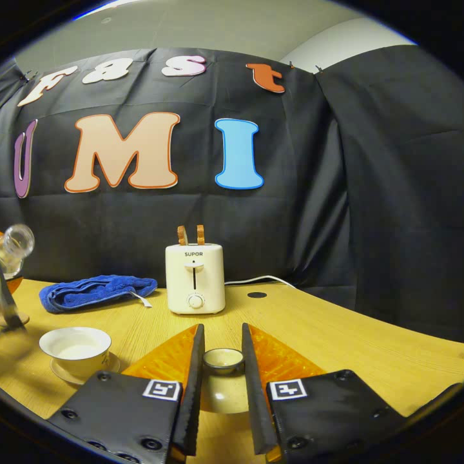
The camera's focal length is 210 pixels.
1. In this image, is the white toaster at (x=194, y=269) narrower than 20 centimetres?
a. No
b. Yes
b
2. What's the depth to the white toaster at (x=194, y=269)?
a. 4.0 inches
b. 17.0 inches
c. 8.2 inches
b
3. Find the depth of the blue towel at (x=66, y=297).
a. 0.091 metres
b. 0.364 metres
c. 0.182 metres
b
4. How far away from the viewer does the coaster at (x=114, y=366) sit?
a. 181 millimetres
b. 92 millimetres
a
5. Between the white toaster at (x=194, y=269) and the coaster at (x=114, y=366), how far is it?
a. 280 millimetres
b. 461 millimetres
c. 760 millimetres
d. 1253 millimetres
a
